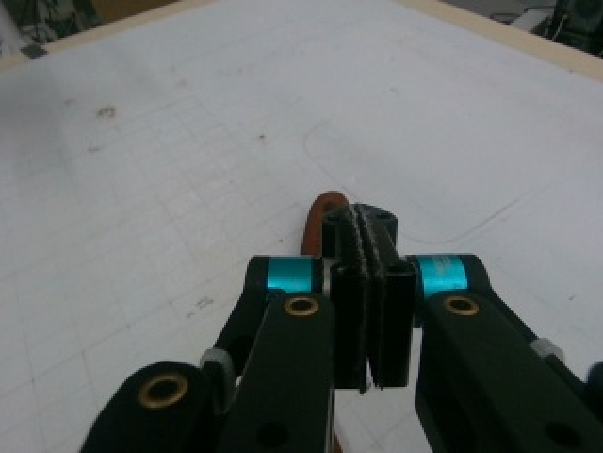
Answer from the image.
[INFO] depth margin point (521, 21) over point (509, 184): 1253 millimeters
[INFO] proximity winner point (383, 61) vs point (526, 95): point (526, 95)
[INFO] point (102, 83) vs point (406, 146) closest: point (406, 146)
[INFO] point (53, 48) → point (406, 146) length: 447 millimeters
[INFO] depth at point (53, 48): 489 millimeters
